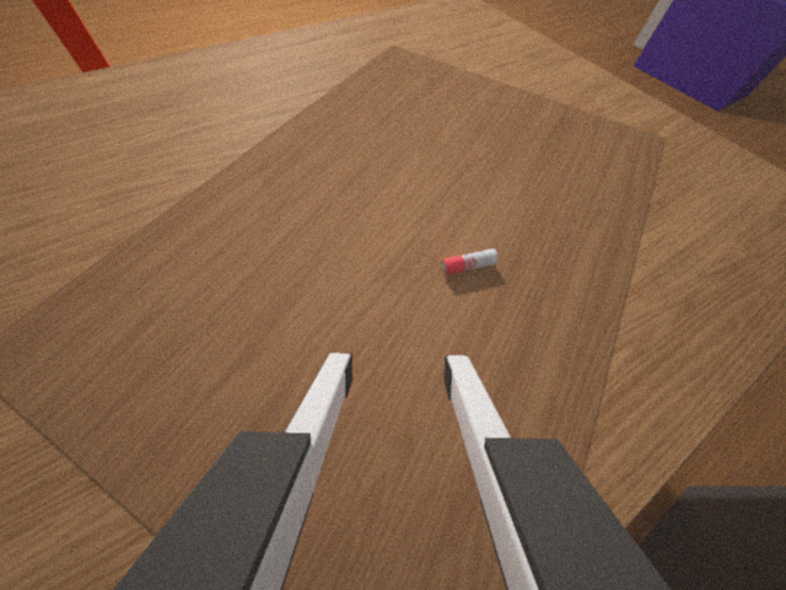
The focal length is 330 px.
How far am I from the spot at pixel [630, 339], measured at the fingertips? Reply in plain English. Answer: The separation between the fingertips and the spot at pixel [630, 339] measures 22.5 centimetres.
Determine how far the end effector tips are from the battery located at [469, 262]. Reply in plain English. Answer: Distance from the claw tips to the battery located at [469, 262] is estimated at 15.3 centimetres.
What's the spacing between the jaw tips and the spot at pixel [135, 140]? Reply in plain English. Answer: The straight-line distance between the gripper tips and the spot at pixel [135, 140] is 41.6 centimetres.
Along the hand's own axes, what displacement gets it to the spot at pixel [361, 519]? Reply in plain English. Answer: My fingers reach the spot at pixel [361, 519] once I move 2.2 centimetres left, 10.5 centimetres down and 1.2 centimetres forward.
